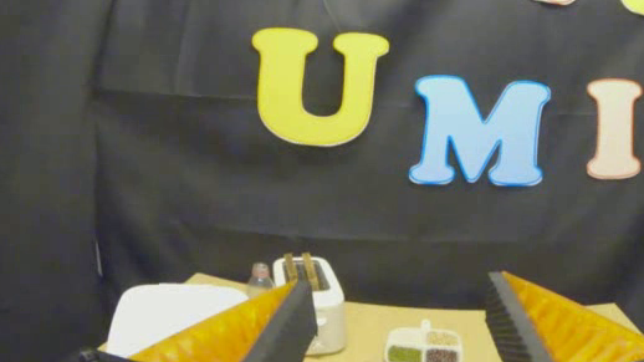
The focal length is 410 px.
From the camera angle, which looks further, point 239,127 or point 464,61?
point 239,127

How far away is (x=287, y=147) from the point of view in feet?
3.492

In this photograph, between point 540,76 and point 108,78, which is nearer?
point 540,76

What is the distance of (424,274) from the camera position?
107.0cm

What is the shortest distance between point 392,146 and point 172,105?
64.8 centimetres

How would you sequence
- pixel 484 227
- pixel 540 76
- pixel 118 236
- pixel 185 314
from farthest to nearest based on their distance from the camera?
pixel 118 236
pixel 484 227
pixel 540 76
pixel 185 314

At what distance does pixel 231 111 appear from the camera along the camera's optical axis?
1071 mm

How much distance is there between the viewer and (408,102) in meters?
0.988

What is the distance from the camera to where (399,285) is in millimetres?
1088

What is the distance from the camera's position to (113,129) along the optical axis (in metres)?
1.124

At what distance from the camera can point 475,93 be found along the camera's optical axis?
0.948 m

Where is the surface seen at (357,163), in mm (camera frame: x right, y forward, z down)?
(93, 1044, -52)

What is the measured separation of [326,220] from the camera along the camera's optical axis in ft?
3.554

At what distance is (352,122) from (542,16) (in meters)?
0.621

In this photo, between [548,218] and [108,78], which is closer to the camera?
[548,218]

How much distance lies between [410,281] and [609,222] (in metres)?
0.610

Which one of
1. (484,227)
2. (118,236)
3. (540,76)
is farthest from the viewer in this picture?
(118,236)

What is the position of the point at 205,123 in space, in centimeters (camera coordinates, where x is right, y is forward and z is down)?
(-33.4, 108.8, -17.1)

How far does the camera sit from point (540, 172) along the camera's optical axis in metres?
0.947

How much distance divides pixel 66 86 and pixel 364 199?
95.1 centimetres

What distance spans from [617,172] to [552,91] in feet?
1.091

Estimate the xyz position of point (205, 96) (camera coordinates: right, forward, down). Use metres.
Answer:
(-0.338, 1.078, -0.258)

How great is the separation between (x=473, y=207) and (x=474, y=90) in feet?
1.168
